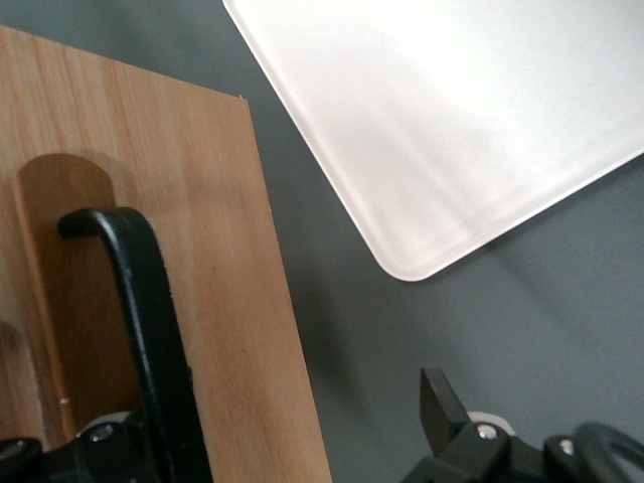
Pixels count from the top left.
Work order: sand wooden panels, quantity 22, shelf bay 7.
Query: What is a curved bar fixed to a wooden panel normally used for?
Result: It is normally used as a handle for pulling or lifting.
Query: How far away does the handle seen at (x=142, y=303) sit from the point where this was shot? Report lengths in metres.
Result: 0.107 meters
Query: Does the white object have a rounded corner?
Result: Yes, it does
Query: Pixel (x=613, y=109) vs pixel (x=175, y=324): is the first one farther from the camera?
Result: Yes
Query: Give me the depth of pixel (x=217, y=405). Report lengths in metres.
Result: 0.162 meters
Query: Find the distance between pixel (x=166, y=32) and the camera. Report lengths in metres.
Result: 0.473 meters
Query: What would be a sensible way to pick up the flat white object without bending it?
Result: Grip its edge gently
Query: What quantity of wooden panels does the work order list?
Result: 22 panels
